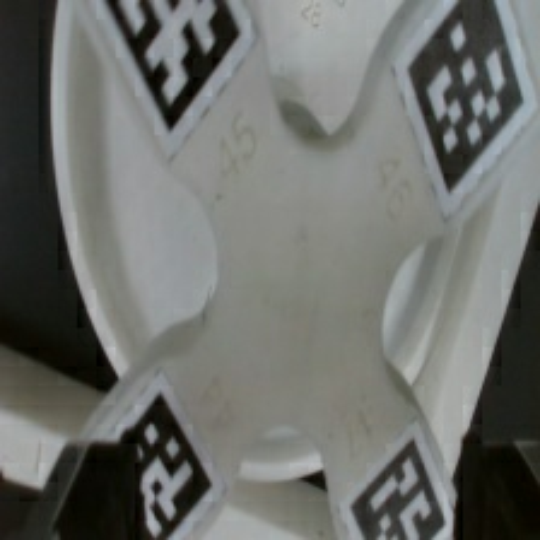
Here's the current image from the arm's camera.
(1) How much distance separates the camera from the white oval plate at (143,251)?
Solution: 19.7 cm.
